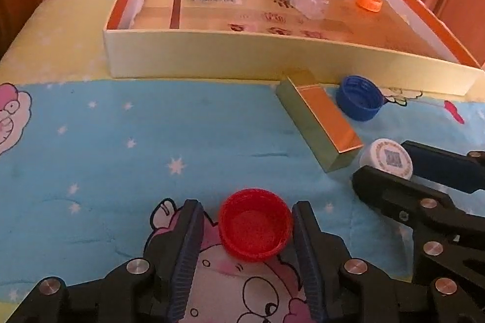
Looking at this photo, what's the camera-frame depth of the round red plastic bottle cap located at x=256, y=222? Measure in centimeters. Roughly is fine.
Roughly 13 cm from the viewpoint.
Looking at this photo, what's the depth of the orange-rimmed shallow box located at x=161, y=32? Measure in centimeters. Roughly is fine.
Roughly 15 cm from the viewpoint.
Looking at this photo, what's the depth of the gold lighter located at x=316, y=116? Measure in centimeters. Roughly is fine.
Roughly 16 cm from the viewpoint.
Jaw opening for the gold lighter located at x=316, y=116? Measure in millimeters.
About 25 mm across.
